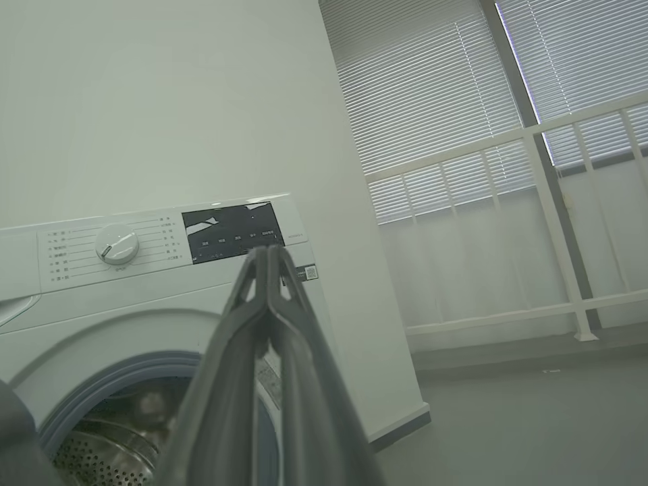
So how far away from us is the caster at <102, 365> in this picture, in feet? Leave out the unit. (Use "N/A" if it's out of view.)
N/A
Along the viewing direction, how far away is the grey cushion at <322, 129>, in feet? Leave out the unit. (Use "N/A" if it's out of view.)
N/A
Nearer to camera: the spot at <67, 316>, or the spot at <633, 77>?
spot at <67, 316>
i need the depth for the white railing at <555, 229>
Measure in feet. Leave out the unit. (Use "N/A" if it's out of view.)
4.8
